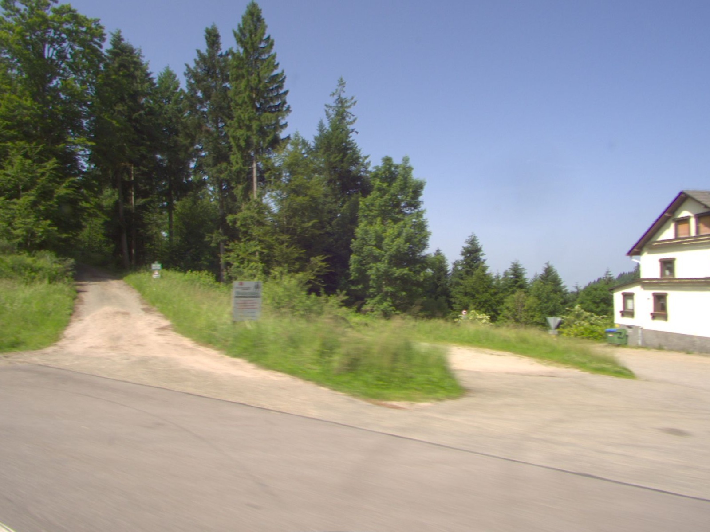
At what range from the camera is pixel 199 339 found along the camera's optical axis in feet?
38.8

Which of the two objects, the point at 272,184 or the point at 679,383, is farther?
the point at 272,184

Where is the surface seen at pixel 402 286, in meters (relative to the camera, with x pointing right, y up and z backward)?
(3.64, -1.51, -34.08)

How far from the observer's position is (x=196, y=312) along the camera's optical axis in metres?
15.6

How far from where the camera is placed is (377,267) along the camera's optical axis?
33132mm

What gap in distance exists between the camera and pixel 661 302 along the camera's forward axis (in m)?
33.4

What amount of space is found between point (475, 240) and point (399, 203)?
34.0 metres

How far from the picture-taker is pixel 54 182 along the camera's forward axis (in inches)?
1252

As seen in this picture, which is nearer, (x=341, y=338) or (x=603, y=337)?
(x=341, y=338)

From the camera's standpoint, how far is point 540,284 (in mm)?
59033

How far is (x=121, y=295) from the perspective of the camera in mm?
23644

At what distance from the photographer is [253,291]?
13316mm

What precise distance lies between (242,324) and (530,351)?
17.7 meters

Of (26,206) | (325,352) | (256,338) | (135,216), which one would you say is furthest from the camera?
(135,216)

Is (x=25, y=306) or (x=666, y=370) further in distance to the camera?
(x=666, y=370)

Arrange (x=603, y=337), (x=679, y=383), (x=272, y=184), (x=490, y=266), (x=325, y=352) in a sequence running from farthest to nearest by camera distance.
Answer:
(x=490, y=266), (x=603, y=337), (x=272, y=184), (x=679, y=383), (x=325, y=352)

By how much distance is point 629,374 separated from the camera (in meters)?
19.7

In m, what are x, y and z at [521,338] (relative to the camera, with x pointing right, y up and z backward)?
(10.01, -4.18, -26.65)

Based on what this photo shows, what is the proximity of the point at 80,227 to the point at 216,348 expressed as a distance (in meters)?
31.1

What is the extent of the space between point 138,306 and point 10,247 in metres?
13.8

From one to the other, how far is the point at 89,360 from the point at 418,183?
29747 mm

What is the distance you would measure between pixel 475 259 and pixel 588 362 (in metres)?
47.6

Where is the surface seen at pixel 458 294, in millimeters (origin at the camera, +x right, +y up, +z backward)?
(15732, -4174, -67541)
